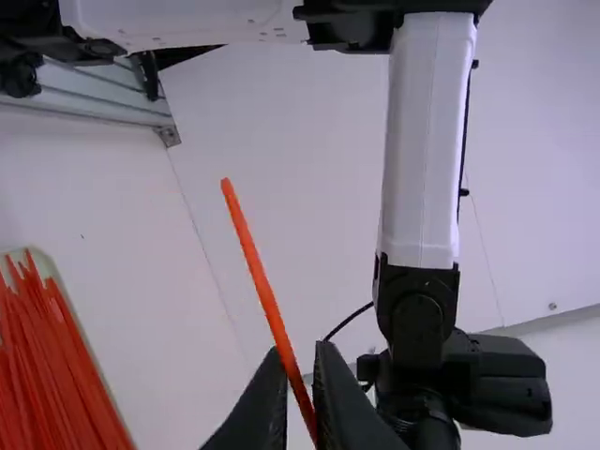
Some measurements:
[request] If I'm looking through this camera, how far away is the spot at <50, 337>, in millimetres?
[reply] roughly 390 millimetres
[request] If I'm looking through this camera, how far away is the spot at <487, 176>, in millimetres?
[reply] roughly 764 millimetres
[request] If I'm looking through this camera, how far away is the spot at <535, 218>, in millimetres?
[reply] roughly 772 millimetres
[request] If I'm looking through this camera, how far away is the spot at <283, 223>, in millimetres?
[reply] roughly 821 millimetres
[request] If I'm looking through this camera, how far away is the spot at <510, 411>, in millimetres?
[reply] roughly 268 millimetres
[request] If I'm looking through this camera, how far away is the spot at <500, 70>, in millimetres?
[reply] roughly 718 millimetres
